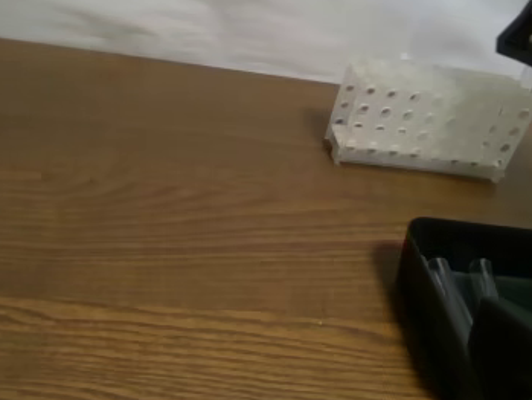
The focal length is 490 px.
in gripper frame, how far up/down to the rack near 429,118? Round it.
4 inches down
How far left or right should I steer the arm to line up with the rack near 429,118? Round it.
7 inches to the right
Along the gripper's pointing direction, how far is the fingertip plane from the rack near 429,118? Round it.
about 14 inches
